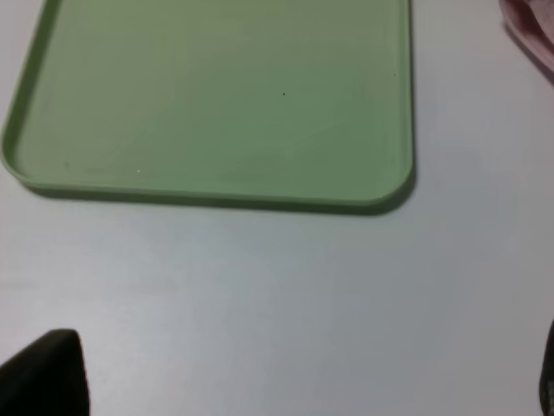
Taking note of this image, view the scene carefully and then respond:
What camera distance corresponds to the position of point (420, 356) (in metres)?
0.331

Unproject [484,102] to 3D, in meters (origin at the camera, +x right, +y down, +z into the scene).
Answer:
(0.137, -0.069, 0.406)

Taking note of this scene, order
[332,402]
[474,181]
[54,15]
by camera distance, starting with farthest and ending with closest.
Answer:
[54,15]
[474,181]
[332,402]

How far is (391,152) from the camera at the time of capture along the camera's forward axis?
0.388 meters

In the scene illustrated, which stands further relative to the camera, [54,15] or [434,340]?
[54,15]

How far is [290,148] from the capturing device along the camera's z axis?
1.287 ft

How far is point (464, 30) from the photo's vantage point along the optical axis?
435 millimetres

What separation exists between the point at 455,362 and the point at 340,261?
0.084 metres

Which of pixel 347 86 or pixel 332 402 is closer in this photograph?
pixel 332 402

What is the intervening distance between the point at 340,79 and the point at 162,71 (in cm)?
12.2

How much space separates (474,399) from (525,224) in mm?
110

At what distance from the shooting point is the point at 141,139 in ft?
1.315

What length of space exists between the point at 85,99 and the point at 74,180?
0.062 m

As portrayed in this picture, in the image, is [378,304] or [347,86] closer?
[378,304]

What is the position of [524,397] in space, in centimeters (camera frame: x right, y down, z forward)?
(4.1, 3.2, 10.2)

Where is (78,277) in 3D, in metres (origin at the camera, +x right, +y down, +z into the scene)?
(-0.116, 0.041, 0.362)

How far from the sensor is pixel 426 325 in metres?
0.339

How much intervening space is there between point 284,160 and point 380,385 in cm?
14.8

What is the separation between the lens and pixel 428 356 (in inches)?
13.02

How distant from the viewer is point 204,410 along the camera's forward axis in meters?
0.325

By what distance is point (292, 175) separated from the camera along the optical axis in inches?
15.10

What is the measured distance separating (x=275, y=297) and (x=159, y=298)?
2.64 inches

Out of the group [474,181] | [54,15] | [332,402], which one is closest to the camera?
[332,402]
